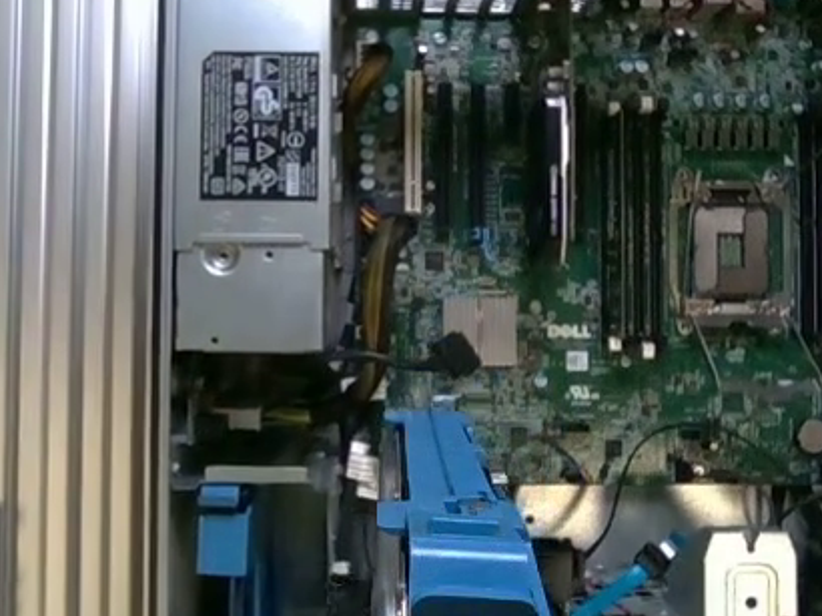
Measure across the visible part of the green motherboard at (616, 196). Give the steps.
True size: about 28.8 cm
Endpoints: (605, 14), (634, 478)
Apparent size = sqrt((634 - 605)^2 + (478 - 14)^2) = 465 px
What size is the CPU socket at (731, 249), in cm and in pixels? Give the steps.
True size: about 8.9 cm
Endpoints: (731, 181), (731, 324)
Apparent size = 324 - 181 = 143 px
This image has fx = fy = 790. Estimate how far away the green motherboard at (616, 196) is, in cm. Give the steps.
Distance = focal length * true size / apparent size = 790 * 28.8 / 465 = 48.9 cm
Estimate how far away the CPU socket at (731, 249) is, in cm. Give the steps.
Distance = focal length * true size / apparent size = 790 * 8.9 / 143 = 49.2 cm
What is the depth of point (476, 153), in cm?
48.6
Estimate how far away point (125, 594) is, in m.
0.501
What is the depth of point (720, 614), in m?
0.399
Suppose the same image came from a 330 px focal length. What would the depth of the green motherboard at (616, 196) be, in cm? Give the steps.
Distance = focal length * true size / apparent size = 330 * 28.8 / 465 = 20.4 cm
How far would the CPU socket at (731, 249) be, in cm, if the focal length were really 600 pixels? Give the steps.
Distance = focal length * true size / apparent size = 600 * 8.9 / 143 = 37.3 cm
